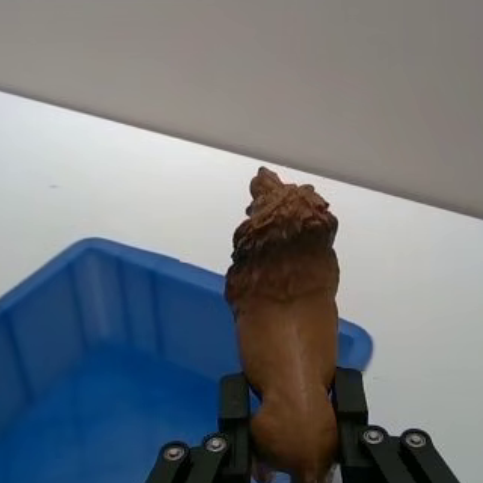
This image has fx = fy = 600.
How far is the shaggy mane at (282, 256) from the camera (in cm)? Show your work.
Actual size ≈ 3.3 cm
Edge pixels: (282, 183), (282, 299)
Size in the image = 299 − 183 = 116 px
Distance = focal length × actual size / size in the image = 600 × 3.3 / 116 = 17.1 cm
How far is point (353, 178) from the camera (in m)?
0.551
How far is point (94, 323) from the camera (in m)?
0.357
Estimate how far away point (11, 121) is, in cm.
61.5
